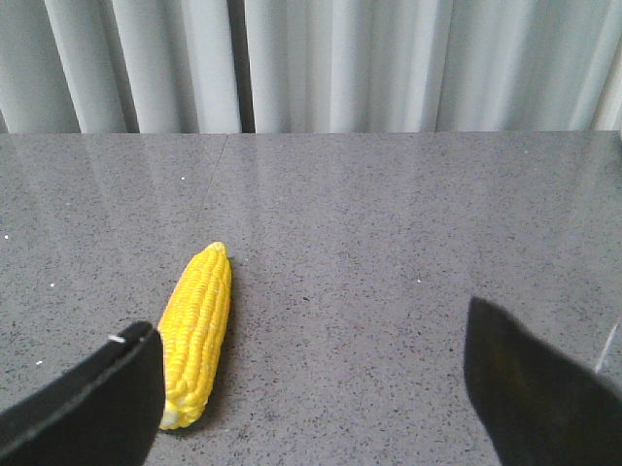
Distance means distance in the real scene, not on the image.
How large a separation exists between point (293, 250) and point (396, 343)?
0.485 ft

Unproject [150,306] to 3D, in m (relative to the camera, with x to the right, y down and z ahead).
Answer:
(-0.137, 0.074, 0.418)

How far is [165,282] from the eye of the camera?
442mm

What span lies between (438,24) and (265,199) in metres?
0.33

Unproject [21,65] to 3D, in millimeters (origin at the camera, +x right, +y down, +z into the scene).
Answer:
(-405, -222, 684)

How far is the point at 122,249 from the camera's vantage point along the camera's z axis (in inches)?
19.14

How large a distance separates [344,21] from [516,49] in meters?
0.24

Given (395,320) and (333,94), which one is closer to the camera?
(395,320)

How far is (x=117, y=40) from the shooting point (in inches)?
26.23

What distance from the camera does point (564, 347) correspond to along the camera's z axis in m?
0.38

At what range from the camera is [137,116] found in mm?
725

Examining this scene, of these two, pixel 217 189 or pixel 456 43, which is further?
pixel 456 43

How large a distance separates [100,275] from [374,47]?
46.4 cm

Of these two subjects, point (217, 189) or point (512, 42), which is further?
point (512, 42)

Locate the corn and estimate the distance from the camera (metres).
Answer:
(196, 335), 0.327 metres

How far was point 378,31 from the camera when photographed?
2.147 feet

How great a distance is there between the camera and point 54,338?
1.270 feet

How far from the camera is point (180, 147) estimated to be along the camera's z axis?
0.69m
